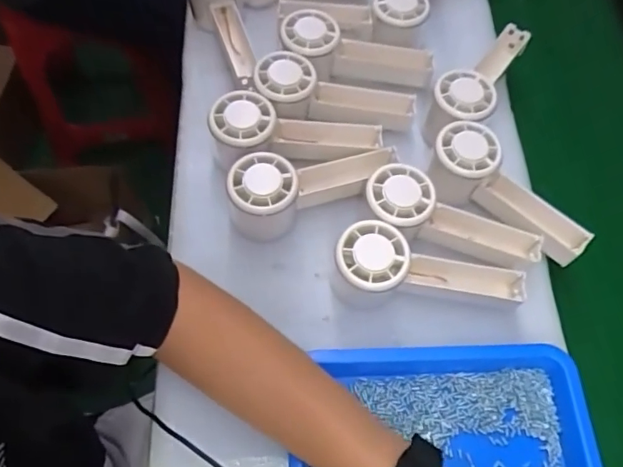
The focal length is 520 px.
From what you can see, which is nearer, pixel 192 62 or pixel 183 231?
pixel 183 231

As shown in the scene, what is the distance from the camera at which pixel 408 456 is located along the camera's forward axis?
313 mm

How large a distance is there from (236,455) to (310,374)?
0.308 ft

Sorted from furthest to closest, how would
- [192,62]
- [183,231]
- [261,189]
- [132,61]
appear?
[132,61], [192,62], [183,231], [261,189]

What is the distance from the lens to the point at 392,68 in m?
0.513

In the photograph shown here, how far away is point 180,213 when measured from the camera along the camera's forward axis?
473mm

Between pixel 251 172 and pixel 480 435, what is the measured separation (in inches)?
10.60

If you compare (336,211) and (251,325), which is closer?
(251,325)

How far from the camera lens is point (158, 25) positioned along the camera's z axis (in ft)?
2.868

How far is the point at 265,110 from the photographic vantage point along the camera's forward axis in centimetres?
45.3

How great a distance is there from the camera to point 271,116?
1.474 feet

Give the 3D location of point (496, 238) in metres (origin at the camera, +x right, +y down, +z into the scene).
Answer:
(0.158, 0.004, 0.442)

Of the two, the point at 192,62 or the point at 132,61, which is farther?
the point at 132,61

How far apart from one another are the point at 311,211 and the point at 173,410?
0.645 feet

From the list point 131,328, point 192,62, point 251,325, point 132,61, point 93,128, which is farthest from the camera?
point 93,128

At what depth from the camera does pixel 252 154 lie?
1.406 feet

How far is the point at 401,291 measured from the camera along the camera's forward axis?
426mm

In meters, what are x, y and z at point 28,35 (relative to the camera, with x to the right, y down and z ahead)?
(-0.536, -0.376, 1.002)

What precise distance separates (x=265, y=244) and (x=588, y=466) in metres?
0.303

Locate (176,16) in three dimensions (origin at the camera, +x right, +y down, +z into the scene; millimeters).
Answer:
(-218, -349, 846)

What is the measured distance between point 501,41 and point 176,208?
35.9 cm

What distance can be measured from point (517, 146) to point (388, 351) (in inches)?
12.68

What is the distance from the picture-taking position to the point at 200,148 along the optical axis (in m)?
0.500
